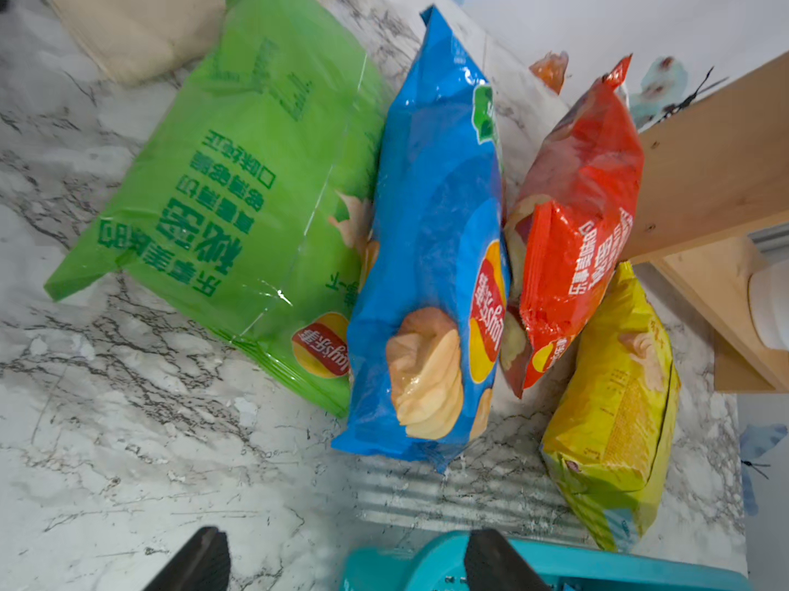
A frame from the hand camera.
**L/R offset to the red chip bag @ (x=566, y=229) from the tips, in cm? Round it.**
Seen from the wrist camera, the red chip bag @ (x=566, y=229) is offset from the fingertips by 13 cm to the right.

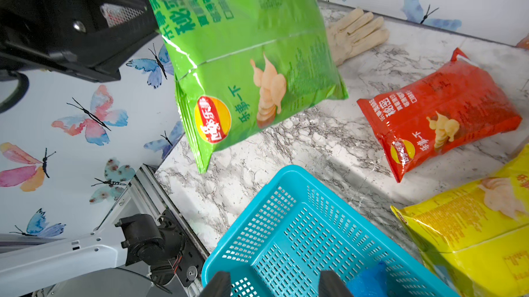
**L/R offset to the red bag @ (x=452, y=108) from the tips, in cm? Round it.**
Seen from the wrist camera, the red bag @ (x=452, y=108) is offset from the fingertips by 29 cm to the right.

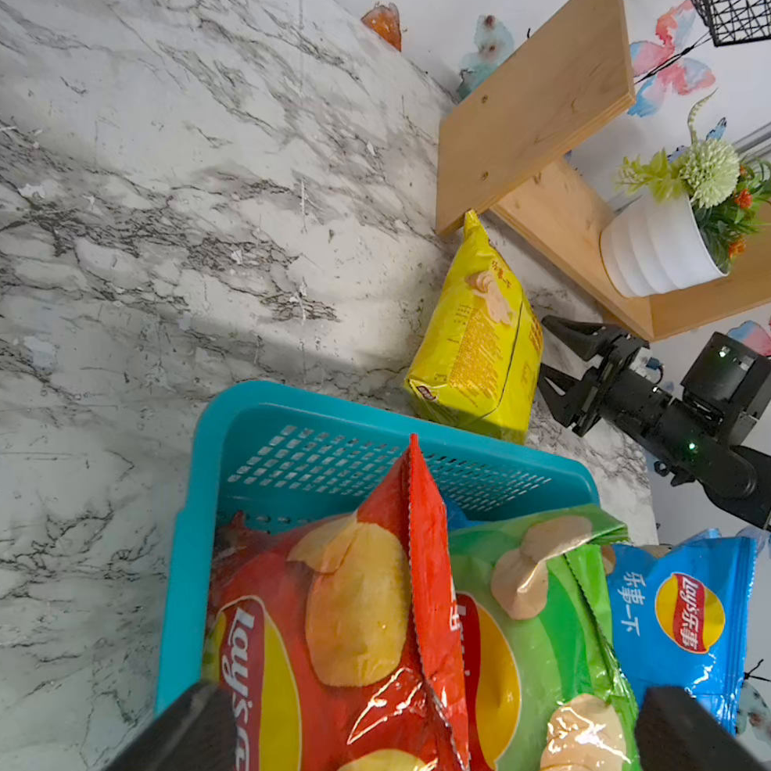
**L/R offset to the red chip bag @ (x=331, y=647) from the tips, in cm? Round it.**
Seen from the wrist camera, the red chip bag @ (x=331, y=647) is offset from the fingertips by 3 cm to the left.

